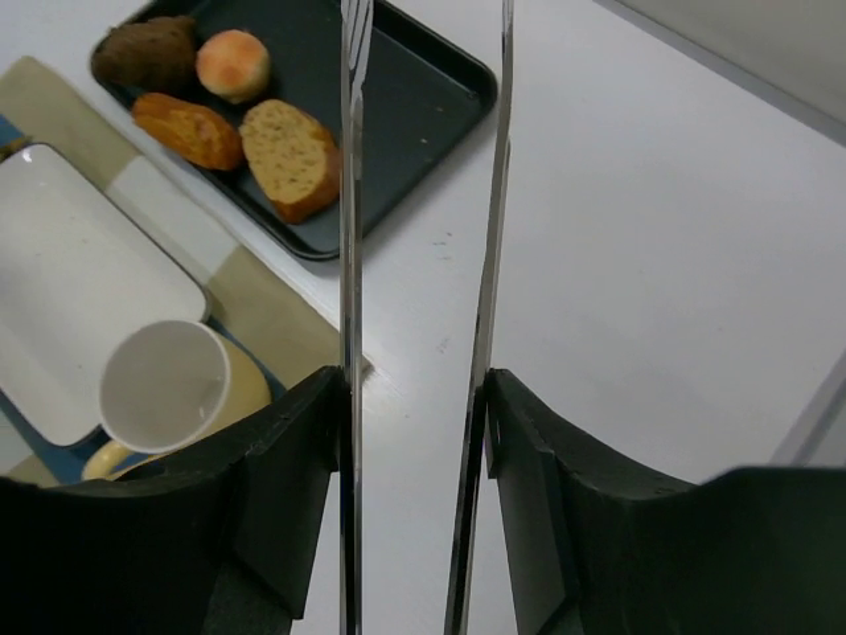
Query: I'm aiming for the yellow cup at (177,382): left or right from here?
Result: I'm going with left.
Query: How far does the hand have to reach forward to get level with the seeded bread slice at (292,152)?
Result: About 30.7 cm, forward only.
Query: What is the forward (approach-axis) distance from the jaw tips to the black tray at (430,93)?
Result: 38.6 cm or so.
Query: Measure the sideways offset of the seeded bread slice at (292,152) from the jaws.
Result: About 11.8 cm to the left.
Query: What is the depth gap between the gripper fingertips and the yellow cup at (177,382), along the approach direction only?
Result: Something like 11.1 cm.
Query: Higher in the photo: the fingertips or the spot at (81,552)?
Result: The fingertips are higher in the photo.
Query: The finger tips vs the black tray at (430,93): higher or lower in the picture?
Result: The finger tips are lower in the picture.
